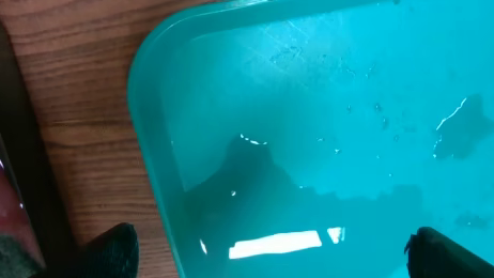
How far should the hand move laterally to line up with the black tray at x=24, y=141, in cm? left: 13.0 cm
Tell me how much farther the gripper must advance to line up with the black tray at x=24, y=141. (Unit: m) approx. 0.084 m
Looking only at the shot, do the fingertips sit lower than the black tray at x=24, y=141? yes
